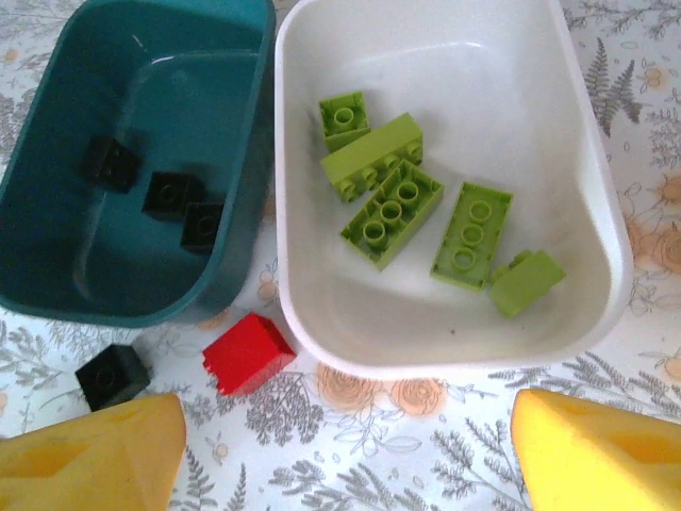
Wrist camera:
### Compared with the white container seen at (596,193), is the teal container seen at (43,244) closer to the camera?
no

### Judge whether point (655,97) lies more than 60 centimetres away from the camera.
no

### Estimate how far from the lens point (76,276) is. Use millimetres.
302

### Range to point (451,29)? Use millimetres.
289

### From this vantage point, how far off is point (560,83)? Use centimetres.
22.4

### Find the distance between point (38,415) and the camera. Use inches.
11.2

